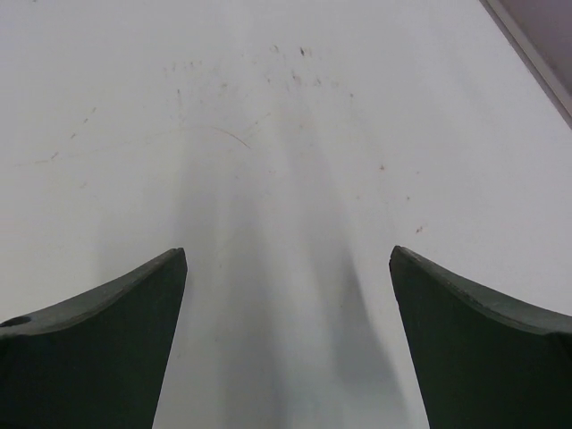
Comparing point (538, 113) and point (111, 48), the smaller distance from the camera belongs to point (538, 113).
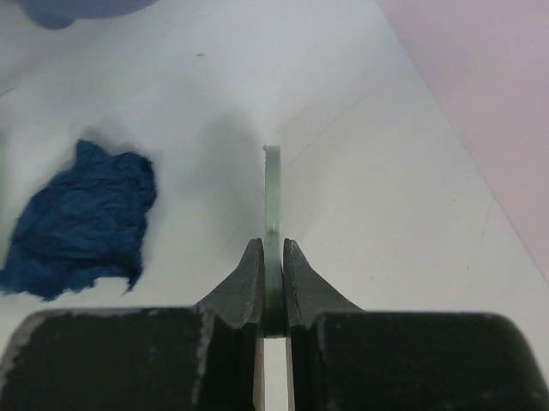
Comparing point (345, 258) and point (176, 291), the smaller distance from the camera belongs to point (176, 291).
